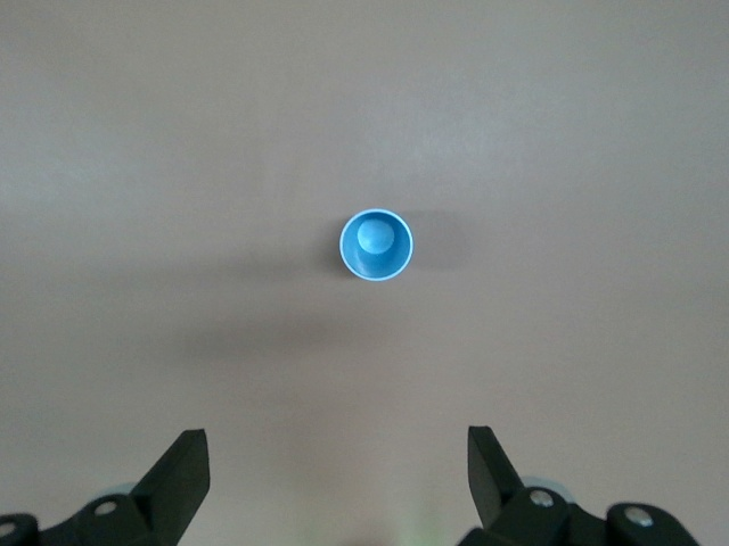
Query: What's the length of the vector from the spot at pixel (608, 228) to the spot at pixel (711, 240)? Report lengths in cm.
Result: 13.4 cm
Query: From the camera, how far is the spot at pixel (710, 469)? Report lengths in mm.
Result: 626 mm
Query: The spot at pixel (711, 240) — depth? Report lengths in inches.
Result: 22.1 in
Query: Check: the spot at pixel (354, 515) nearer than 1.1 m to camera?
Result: yes
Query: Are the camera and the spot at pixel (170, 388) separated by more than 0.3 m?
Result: yes
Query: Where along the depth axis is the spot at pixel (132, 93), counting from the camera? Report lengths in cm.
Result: 54.8 cm
